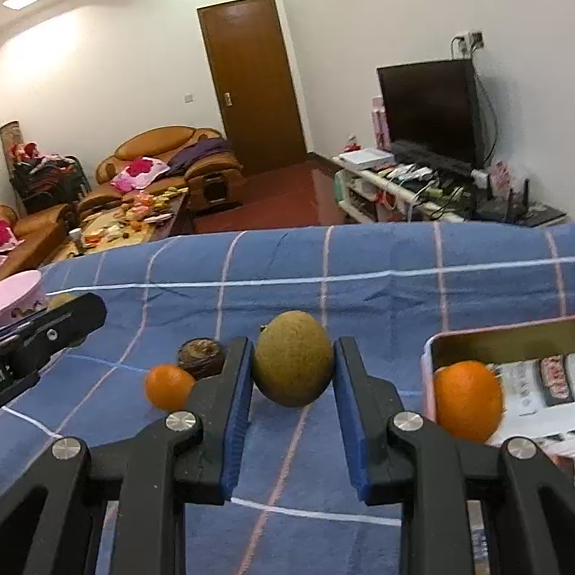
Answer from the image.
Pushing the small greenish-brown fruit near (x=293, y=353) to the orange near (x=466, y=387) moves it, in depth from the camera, farther
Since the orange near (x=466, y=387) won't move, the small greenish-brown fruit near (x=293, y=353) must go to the right in the image to meet it.
